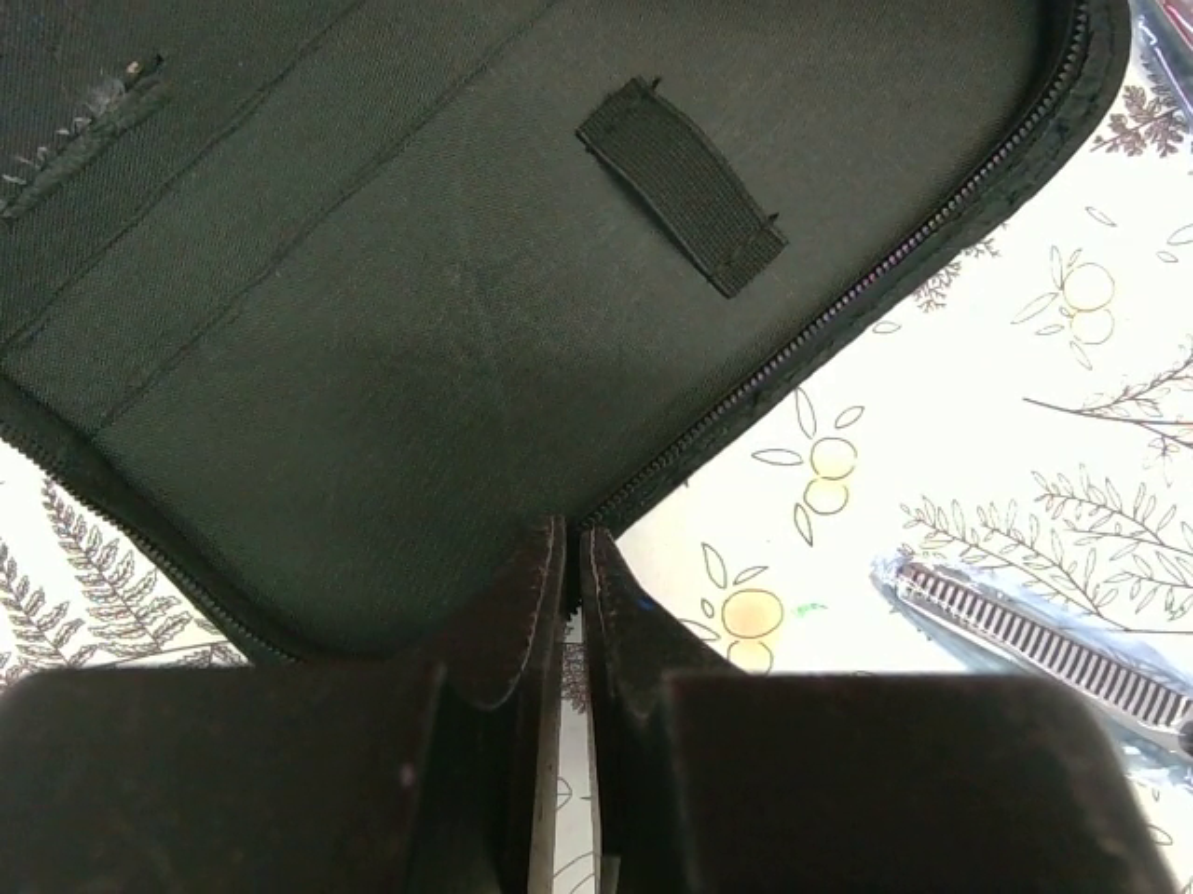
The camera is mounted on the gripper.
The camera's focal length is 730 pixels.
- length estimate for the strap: 4.5 cm.
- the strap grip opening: 1.7 cm.
